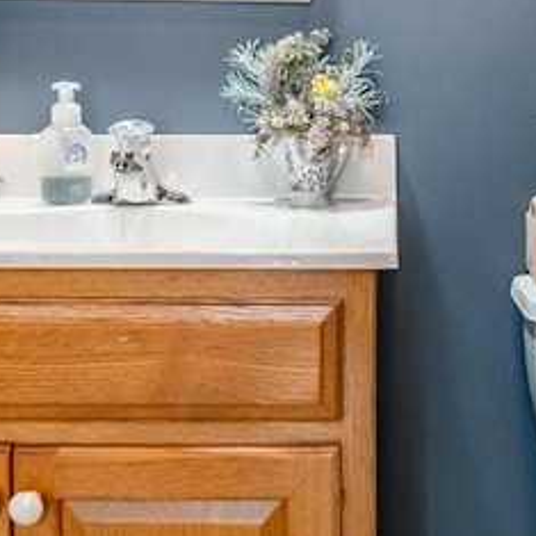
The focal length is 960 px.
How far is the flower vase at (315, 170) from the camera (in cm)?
149.0
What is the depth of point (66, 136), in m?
1.533
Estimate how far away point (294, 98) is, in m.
1.520
